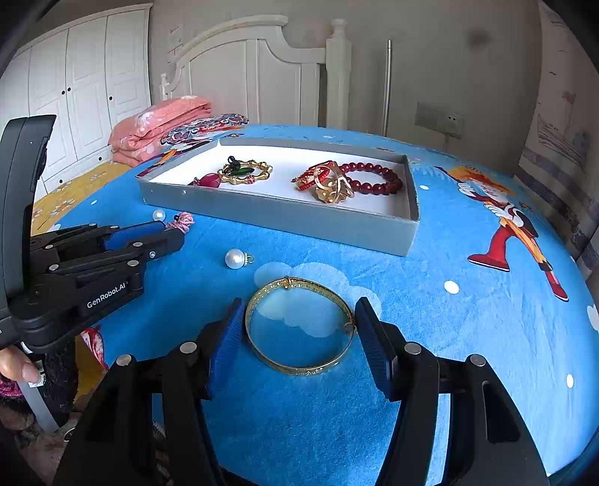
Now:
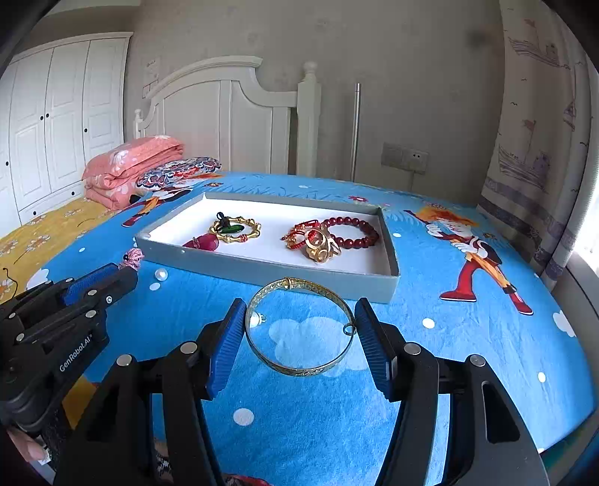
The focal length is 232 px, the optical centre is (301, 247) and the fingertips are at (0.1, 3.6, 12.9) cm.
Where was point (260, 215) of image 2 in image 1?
[273, 159]
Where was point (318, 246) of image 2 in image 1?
[329, 187]
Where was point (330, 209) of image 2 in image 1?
[350, 154]
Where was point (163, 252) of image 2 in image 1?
[165, 194]
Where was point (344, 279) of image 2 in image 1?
[355, 222]
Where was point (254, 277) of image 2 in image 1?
[255, 216]
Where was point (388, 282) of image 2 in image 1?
[406, 228]
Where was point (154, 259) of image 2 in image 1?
[156, 202]
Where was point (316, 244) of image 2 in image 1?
[328, 185]
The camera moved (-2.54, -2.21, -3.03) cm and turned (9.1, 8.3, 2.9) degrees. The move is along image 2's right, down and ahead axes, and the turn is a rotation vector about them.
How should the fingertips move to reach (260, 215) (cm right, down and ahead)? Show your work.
In image 1: (273, 159)
Lens distortion: small
With the camera's turn undone = (273, 159) rotated by (-9.1, -8.3, -2.9) degrees = (237, 200)
Disparity in x = 237 - 260 = -23 px
Pixels from centre = 237 - 301 = -64 px
Depth = (focal length * move right - pixels from centre * move ahead) / disparity = (232 * (-2.54) - (-64) * (-3.03)) / (-23) = (-589.28 - 193.92) / (-23) = -783.2 / (-23) = 34.1 cm
Right of the camera = (x - centre x) * depth / focal length = (260 - 301) * 34.1 / 232 = -6.0 cm
Down from the camera = (y - centre y) * depth / focal length = (215 - 247) * 34.1 / 232 = -4.7 cm
Offset = (right, down, depth) - fingertips = (-6.0, -4.7, 34.1) - (0.1, 3.6, 12.9) = (-6.1, -8.3, 21.2) cm
Between the fingers? no
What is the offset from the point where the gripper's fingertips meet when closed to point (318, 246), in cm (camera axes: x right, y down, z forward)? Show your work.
In image 1: (329, 187)
Lens distortion: small
With the camera's turn undone = (329, 187) rotated by (-9.1, -8.3, -2.9) degrees = (293, 225)
Disparity in x = 293 - 318 = -25 px
Pixels from centre = 293 - 301 = -8 px
Depth = (focal length * move right - pixels from centre * move ahead) / disparity = (232 * (-2.54) - (-8) * (-3.03)) / (-25) = (-589.28 - 24.24) / (-25) = -613.52 / (-25) = 24.5 cm
Right of the camera = (x - centre x) * depth / focal length = (318 - 301) * 24.5 / 232 = 1.8 cm
Down from the camera = (y - centre y) * depth / focal length = (246 - 247) * 24.5 / 232 = -0.1 cm
Offset = (right, down, depth) - fingertips = (1.8, -0.1, 24.5) - (0.1, 3.6, 12.9) = (1.7, -3.7, 11.6) cm
Between the fingers? no
